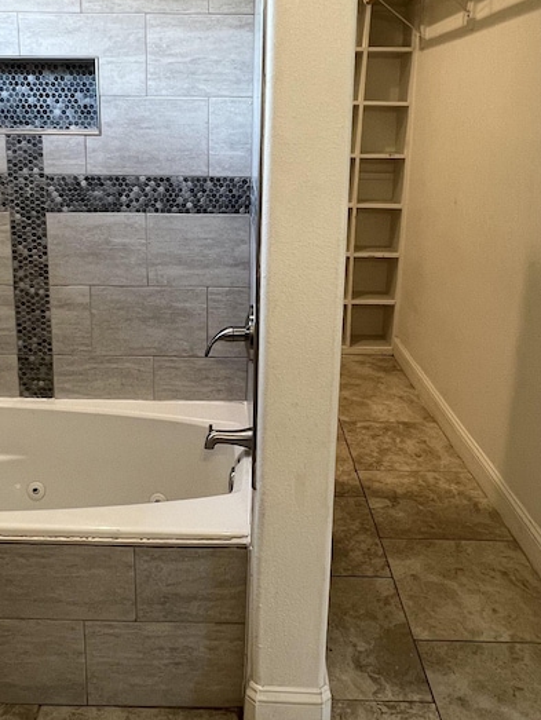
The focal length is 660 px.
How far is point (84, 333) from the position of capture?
2.30 meters

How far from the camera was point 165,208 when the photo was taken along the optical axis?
218 centimetres

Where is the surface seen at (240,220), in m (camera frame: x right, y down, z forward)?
(-0.11, -0.48, 2.21)

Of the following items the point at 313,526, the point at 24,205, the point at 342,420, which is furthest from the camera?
the point at 342,420

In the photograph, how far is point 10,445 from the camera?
235cm

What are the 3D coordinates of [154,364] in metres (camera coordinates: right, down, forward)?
(-0.42, 0.01, 2.36)

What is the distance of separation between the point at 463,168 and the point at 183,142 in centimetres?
141

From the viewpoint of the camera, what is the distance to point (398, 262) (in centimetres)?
405

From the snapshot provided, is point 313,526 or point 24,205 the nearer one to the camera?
point 313,526

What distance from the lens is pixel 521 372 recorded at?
93.5 inches

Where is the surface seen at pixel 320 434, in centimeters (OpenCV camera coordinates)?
(10, 15, 139)

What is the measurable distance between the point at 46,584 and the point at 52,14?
168 cm

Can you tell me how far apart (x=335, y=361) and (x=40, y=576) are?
34.9 inches

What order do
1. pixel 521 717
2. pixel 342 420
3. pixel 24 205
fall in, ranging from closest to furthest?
pixel 521 717
pixel 24 205
pixel 342 420

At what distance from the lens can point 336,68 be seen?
1.16 meters

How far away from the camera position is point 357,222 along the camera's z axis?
162 inches

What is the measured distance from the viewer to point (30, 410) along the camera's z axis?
7.62ft

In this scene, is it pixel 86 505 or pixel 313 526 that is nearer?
pixel 313 526

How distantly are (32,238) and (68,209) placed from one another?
16 cm

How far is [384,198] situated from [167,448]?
2.46 metres

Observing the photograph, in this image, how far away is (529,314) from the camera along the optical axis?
2.29 m

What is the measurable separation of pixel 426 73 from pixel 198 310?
212 centimetres

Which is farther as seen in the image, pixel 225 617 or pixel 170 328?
pixel 170 328
